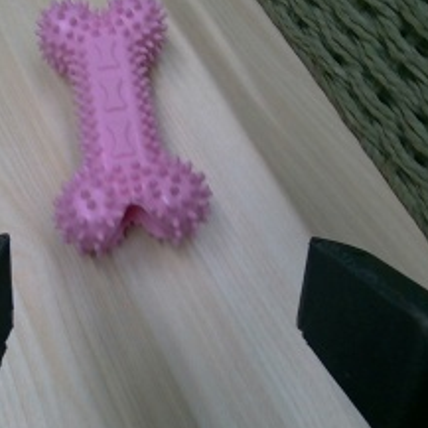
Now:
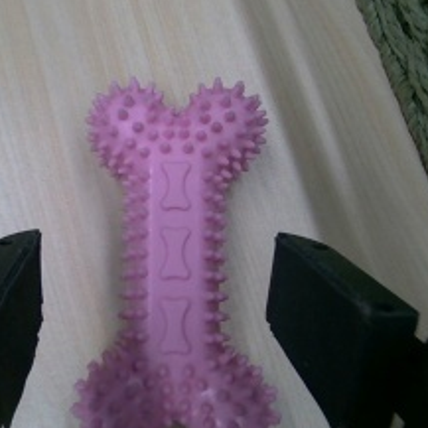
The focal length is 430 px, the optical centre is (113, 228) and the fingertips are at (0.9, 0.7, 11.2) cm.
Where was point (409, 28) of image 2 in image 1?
out of view
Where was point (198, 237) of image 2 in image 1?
[129, 84]
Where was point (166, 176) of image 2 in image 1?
[98, 49]
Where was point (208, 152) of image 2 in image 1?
[126, 32]
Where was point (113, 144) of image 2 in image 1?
[57, 39]
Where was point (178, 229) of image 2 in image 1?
[113, 78]
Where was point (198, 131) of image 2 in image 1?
[116, 19]
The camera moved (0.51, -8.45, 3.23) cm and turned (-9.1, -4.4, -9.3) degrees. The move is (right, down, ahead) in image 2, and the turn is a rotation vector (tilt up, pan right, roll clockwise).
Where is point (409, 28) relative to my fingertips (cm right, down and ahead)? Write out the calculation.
In image 1: out of view, so can't triangulate
Depth ≈ 14.8 cm
Right of the camera ≈ 10.3 cm
Down from the camera ≈ -7.0 cm
Offset = (right, down, depth) - fingertips = (10.3, -7.0, 14.8) - (0.9, 0.7, 11.2) = (9.4, -7.7, 3.6) cm
Would closing now pinch that exact spot? no
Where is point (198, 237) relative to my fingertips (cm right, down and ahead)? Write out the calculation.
In image 1: (129, 84)
Lens distortion: small
Corrected for the turn = (129, 84) rotated by (9.1, 4.4, 9.3) degrees = (195, 10)
Shift in y = 10 - 237 = -227 px
Pixels from centre = 10 - 228 = -218 px
Depth = (focal length * move down - pixels from centre * move ahead) / shift = (430 * (-8.45) - (-218) * 3.23) / (-227) = (-3633.5 - (-704.14)) / (-227) = -2929.36 / (-227) = 12.9 cm
Right of the camera = (x - centre x) * depth / focal length = (198 - 113) * 12.9 / 430 = 2.5 cm
Down from the camera = (y - centre y) * depth / focal length = (237 - 228) * 12.9 / 430 = 0.3 cm
Offset = (right, down, depth) - fingertips = (2.5, 0.3, 12.9) - (0.9, 0.7, 11.2) = (1.6, -0.4, 1.7) cm
Would closing now pinch that exact spot? no
